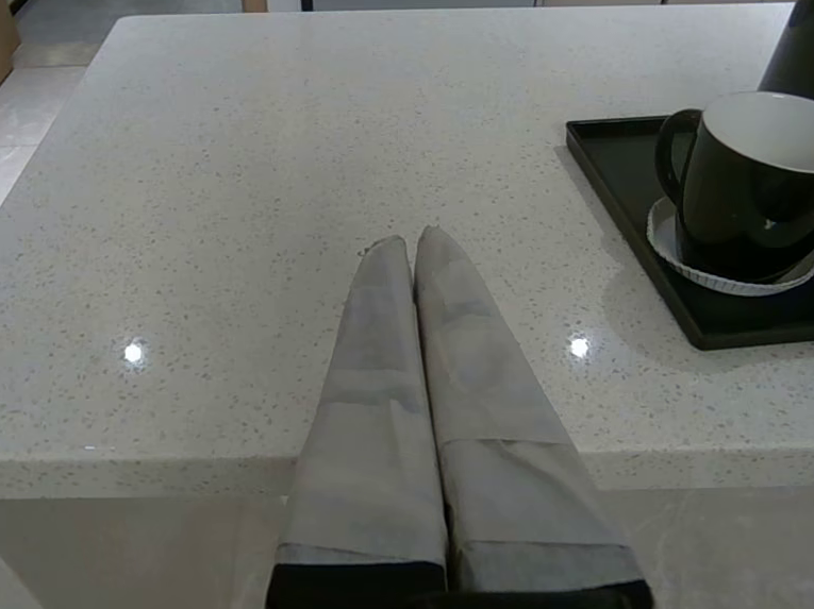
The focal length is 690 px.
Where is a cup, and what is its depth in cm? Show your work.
Position in the image: (779, 155)
Endpoints: (686, 263), (800, 96)
Span in the image = sqrt((800 - 686)**2 + (263 - 96)**2) = 202 px
Physical span ~ 11.6 cm
Distance = focal length * physical span / span in the image = 690 * 11.6 / 202 = 39.6 cm
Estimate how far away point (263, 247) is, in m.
0.461
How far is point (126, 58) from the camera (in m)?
0.677
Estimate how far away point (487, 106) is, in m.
0.606
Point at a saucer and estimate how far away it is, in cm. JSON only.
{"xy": [661, 235], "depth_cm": 44.4}
